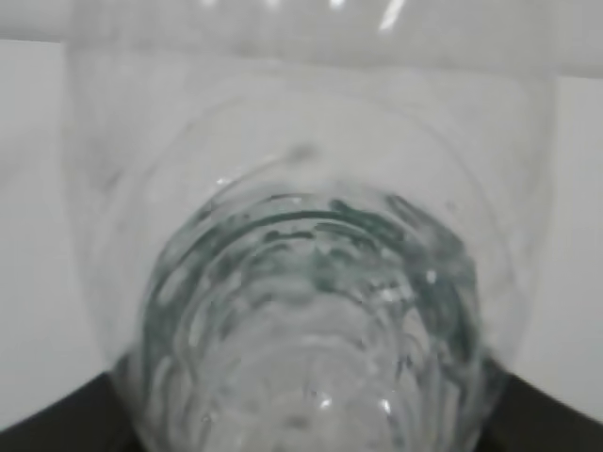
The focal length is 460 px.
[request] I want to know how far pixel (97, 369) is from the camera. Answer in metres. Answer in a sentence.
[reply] From the viewpoint of this photo, pixel (97, 369) is 0.200 m away.
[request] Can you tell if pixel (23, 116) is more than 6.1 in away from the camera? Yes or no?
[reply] Yes
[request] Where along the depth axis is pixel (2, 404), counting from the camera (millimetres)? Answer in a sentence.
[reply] In camera coordinates, pixel (2, 404) has a depth of 190 mm.
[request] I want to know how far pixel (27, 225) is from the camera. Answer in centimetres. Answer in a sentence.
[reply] The z-distance from the camera to pixel (27, 225) is 27.5 cm.
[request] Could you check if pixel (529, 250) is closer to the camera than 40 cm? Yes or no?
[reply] Yes
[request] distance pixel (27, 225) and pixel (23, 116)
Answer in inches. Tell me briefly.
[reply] Straight-line distance, pixel (27, 225) to pixel (23, 116): 5.8 in.
